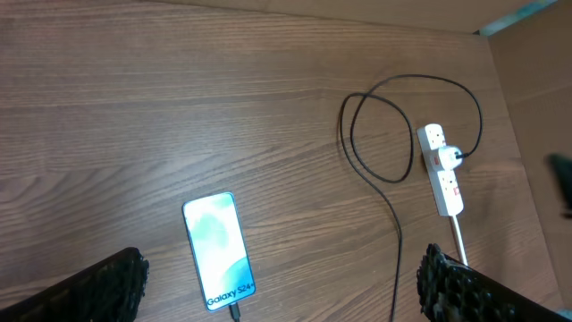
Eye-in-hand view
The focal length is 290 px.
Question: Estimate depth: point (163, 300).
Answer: about 391 mm

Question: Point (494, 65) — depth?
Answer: about 881 mm

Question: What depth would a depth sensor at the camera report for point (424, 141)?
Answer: about 654 mm

